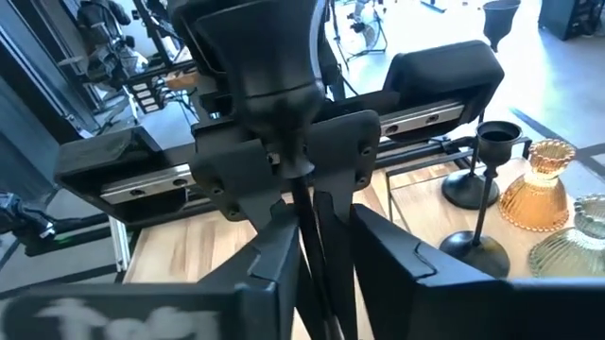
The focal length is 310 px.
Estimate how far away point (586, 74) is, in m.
2.18
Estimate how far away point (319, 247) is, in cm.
10.9
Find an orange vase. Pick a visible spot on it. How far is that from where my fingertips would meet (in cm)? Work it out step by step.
Where the fingertips would meet: at (330, 222), depth ≈ 10.9 cm
Orange vase: at (532, 203), depth ≈ 35.2 cm
Ahead = object depth − fingertip depth = 35.2 − 10.9 = 24.3 cm
Right of the fingertips ≈ 25.7 cm
Down from the fingertips ≈ 2.1 cm
Total distance = √(ahead² + right² + down²) = √(24.3² + 25.7² + 2.1²) = 35.4 cm
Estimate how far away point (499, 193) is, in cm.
39.6
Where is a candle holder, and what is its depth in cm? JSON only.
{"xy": [469, 246], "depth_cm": 33.3}
